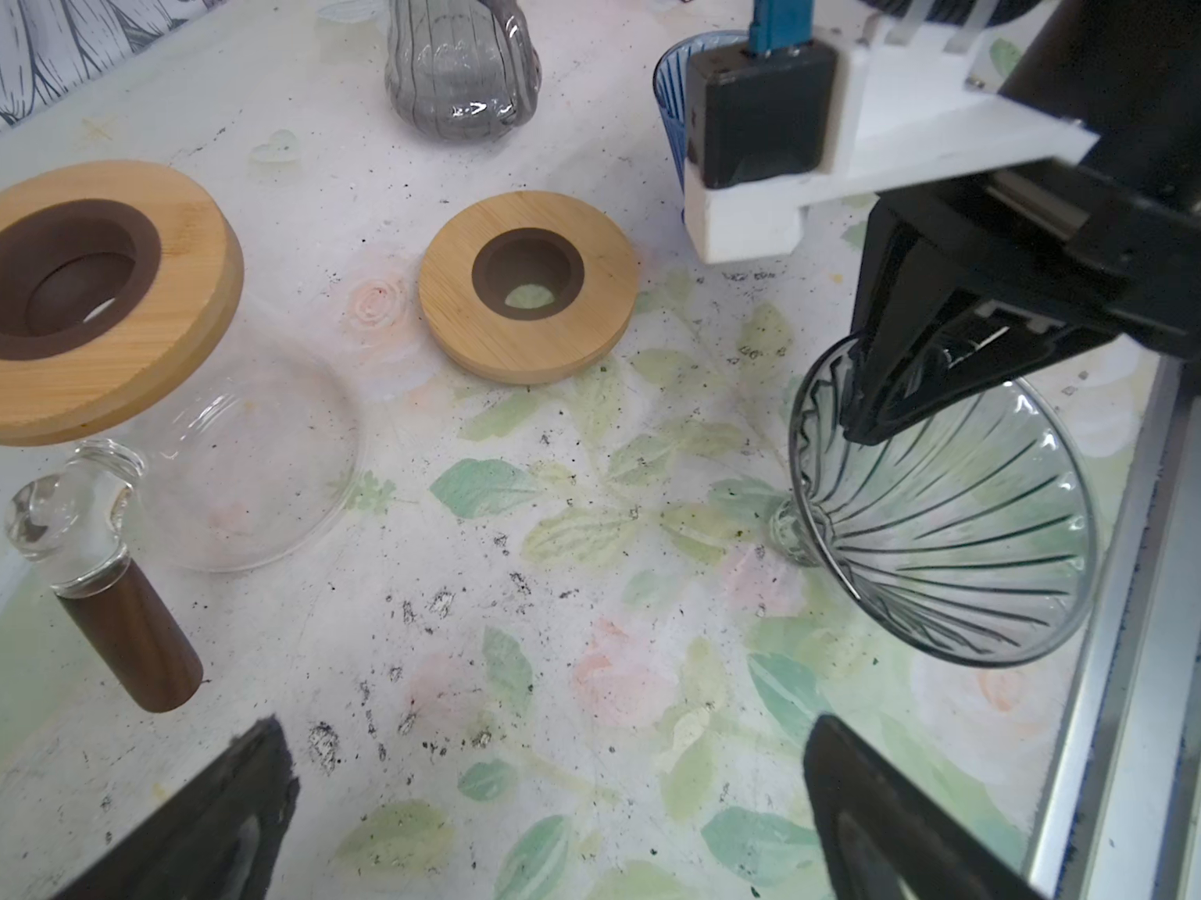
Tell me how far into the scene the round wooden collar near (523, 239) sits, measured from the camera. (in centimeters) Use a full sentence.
From where the picture was taken, the round wooden collar near (523, 239) is about 30.0 cm away.
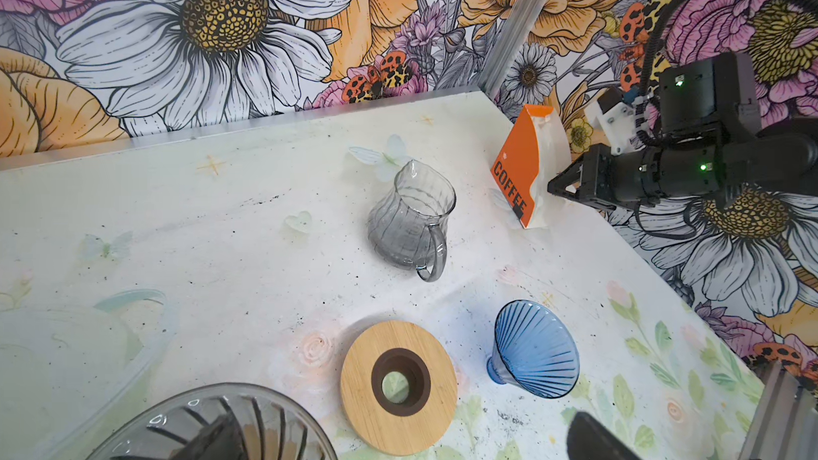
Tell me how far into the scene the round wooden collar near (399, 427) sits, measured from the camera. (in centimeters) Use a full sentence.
From where the picture was taken, the round wooden collar near (399, 427) is about 31.1 cm away.
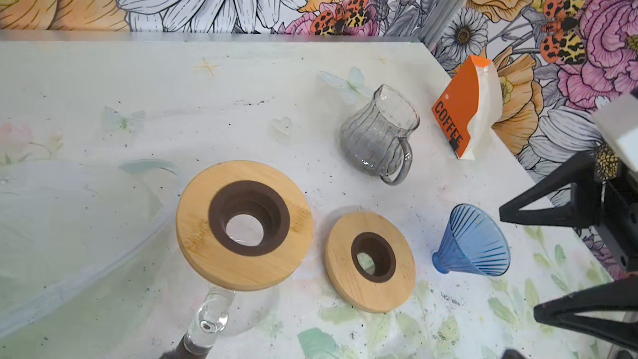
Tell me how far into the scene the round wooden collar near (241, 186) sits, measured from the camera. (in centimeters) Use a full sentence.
From where the picture was taken, the round wooden collar near (241, 186) is about 25.2 cm away.
